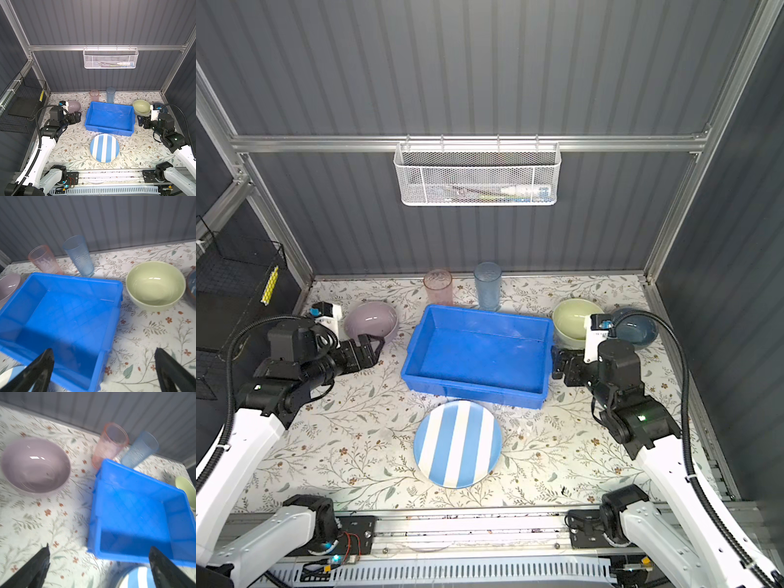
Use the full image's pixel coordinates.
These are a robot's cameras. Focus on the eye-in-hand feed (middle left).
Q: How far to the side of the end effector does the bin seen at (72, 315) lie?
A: For the bin seen at (72, 315): 0.11 m to the left.
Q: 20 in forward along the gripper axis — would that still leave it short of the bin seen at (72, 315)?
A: no
